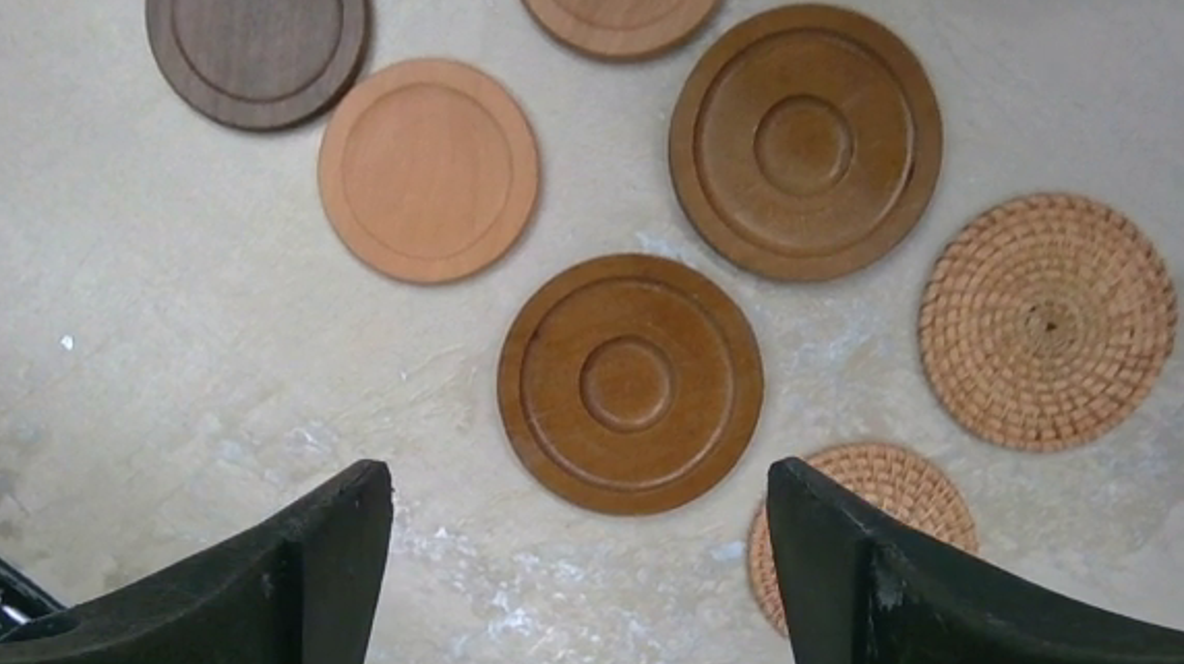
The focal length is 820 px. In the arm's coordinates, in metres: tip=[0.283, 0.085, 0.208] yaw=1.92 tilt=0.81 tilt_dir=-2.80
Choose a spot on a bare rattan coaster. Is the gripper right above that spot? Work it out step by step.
Bare rattan coaster: at (1048, 305)
Going straight down, the gripper lands at: (581, 386)
Offset right in the picture ≈ 0.197 m
Offset up in the picture ≈ 0.033 m
Picture right, in the arm's axes = (cos(yaw), sin(yaw)) = (cos(1.92), sin(1.92)) = (-0.342, 0.940)
Picture up, in the arm's axes = (-sin(yaw), cos(yaw)) = (-0.940, -0.342)
Move = offset right · picture right + offset up · picture up = 0.197 · (-0.342, 0.940) + 0.033 · (-0.940, -0.342) = (-0.098, 0.174) m
New position = tip + move = (0.283, 0.085) + (-0.098, 0.174) = (0.185, 0.259) m
Distance to move = √((-0.098)² + 0.174²) = 0.200 m
Lined up (within 0.02 m)? 0.200 ≥ 0.02, so no
